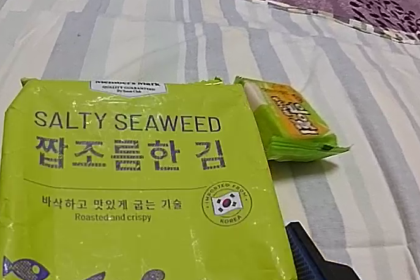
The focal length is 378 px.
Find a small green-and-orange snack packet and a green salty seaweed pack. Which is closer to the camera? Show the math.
Small green-and-orange snack packet: at (289, 122), depth ~ 22.9 cm
Green salty seaweed pack: at (143, 250), depth ~ 9.3 cm
Depths: 9.3 < 22.9
Closer to the camera: green salty seaweed pack
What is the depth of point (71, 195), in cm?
9.9
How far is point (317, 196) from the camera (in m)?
0.23
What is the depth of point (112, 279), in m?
0.09
